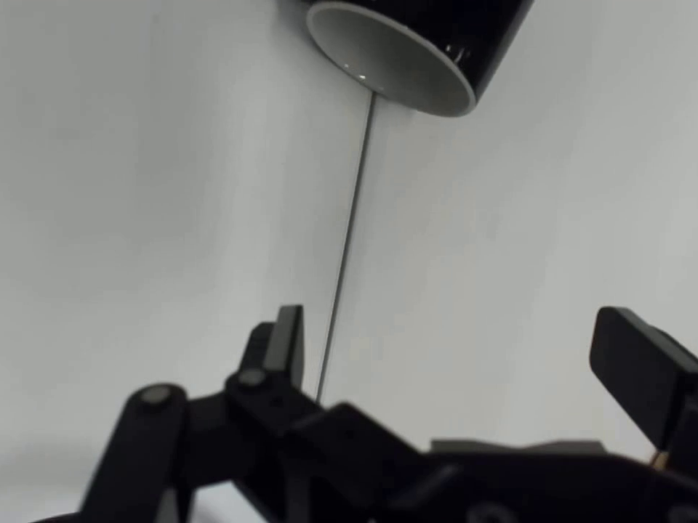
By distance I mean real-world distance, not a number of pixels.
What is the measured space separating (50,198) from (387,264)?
0.559ft

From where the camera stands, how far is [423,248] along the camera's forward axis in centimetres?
30.5

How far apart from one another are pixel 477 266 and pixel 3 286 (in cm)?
24.6

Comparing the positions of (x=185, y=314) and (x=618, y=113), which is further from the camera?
(x=618, y=113)

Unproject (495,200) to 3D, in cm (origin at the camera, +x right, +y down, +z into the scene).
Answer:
(8.6, -3.6, 31.4)

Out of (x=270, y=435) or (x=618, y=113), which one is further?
(x=618, y=113)

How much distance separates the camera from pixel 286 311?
150 millimetres

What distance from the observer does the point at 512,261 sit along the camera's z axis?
0.326 meters

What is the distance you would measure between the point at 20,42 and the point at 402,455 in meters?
0.238

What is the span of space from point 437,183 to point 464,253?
0.046m

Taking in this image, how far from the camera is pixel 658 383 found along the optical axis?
130 millimetres

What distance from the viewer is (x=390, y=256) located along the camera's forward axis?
0.300 meters

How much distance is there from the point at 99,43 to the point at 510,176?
0.733 feet

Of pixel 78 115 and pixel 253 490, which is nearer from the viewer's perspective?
pixel 253 490

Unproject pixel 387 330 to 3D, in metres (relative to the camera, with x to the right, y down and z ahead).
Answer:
(0.023, 0.040, 0.309)

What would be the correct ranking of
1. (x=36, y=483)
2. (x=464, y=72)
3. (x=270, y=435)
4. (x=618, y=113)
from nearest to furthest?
(x=270, y=435) → (x=464, y=72) → (x=36, y=483) → (x=618, y=113)

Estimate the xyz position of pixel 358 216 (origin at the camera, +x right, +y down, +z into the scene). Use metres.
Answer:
(0.005, -0.025, 0.289)

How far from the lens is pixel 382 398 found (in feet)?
1.043

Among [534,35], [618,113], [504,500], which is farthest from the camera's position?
[618,113]

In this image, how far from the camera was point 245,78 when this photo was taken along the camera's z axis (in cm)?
25.7

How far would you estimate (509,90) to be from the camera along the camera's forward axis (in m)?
0.302

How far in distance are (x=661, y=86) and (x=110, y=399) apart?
1.206 feet

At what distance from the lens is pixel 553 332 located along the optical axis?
34.8cm
